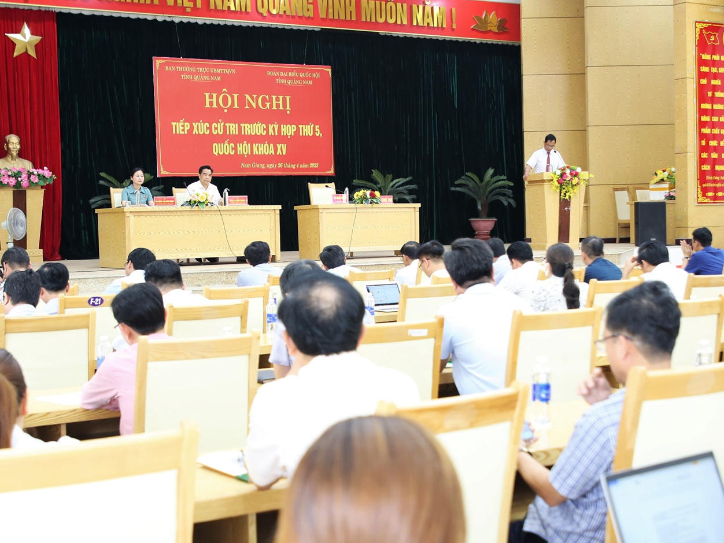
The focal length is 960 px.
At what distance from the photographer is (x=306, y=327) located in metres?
2.23

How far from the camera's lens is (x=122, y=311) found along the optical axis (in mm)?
3261

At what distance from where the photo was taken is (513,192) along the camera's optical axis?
14.8 m

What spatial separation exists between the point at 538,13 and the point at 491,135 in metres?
1.97

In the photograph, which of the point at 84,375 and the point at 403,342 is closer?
the point at 403,342

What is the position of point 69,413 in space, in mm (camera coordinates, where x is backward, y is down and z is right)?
(-3123, 451, -931)

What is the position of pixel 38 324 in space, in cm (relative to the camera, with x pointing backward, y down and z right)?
(-388, 21, -128)

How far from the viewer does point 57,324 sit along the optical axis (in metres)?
3.93

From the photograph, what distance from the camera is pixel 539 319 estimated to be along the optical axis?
11.9 ft

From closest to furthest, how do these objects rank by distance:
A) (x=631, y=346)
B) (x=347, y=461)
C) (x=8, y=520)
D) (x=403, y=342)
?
(x=347, y=461), (x=8, y=520), (x=631, y=346), (x=403, y=342)

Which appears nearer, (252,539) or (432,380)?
(252,539)

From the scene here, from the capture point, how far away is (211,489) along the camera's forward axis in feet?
6.88

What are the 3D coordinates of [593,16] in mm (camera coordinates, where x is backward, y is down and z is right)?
(-13276, -3566, 3230)

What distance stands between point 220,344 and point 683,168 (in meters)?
10.0

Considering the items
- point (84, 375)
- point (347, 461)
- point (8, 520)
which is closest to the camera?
point (347, 461)

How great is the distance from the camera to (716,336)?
406cm

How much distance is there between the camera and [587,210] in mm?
13358

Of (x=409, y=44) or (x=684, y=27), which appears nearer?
(x=684, y=27)

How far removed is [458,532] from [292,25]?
11855mm

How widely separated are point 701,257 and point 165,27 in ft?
24.5

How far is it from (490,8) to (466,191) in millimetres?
2641

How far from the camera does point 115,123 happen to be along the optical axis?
1204cm

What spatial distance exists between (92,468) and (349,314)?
84cm
